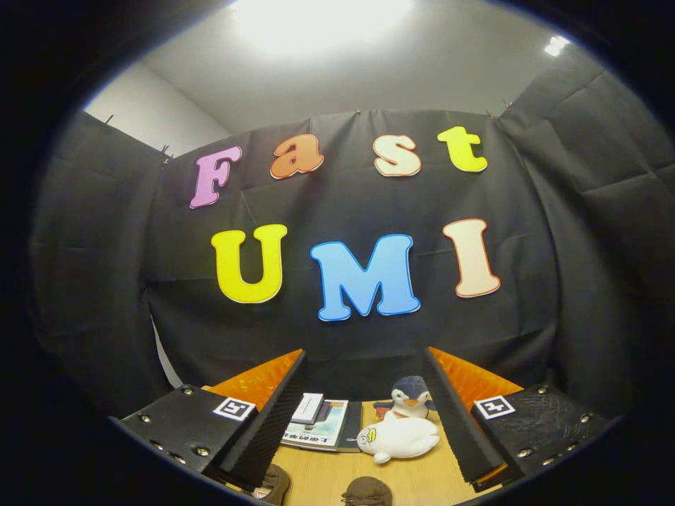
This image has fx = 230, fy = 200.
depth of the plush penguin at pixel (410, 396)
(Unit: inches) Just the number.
16.3
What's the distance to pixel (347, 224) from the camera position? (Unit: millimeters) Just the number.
823
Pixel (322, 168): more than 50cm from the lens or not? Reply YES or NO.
YES
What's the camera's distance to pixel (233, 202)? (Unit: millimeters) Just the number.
935
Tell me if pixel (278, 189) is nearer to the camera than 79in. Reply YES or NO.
YES
